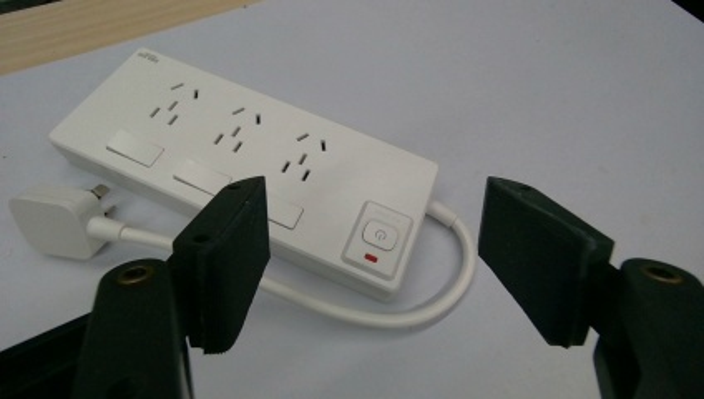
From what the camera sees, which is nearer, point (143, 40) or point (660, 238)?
point (660, 238)

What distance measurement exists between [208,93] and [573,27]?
331 mm

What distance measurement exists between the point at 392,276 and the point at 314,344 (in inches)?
2.18

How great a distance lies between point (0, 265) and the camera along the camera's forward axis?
19.3 centimetres

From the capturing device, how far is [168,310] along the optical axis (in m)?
0.06

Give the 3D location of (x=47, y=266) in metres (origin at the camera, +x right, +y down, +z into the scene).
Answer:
(-0.166, 0.036, 0.195)

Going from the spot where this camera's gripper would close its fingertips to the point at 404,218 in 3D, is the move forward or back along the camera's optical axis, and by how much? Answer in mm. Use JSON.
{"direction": "forward", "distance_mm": 88}

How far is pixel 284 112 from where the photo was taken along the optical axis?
0.23 m

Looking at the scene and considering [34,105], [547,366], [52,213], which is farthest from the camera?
[34,105]

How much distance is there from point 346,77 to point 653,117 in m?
0.25

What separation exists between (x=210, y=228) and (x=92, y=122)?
188 mm

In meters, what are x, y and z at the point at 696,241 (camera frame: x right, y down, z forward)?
(0.232, 0.028, 0.242)

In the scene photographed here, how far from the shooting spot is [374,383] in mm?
184

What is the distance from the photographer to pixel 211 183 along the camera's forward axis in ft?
0.65

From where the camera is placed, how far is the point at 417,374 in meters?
0.19

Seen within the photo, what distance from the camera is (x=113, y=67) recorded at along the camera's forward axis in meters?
0.26

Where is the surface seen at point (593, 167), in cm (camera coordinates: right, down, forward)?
(17.7, -2.4, 26.2)

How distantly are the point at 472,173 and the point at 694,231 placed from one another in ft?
0.52

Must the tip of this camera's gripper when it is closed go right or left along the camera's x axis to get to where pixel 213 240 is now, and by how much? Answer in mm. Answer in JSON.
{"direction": "left", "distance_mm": 38}

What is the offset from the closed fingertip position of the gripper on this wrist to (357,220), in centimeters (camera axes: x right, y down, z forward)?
(-0.7, 0.9, 8.6)

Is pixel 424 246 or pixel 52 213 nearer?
pixel 52 213

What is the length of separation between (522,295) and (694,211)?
25.9 centimetres

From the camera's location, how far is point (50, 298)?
0.19 meters

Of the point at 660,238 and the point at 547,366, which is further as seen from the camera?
the point at 660,238

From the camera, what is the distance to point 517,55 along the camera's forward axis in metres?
0.31

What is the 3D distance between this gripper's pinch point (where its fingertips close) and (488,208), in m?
0.03

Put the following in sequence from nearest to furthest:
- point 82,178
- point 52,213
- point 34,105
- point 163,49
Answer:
point 52,213 → point 82,178 → point 34,105 → point 163,49
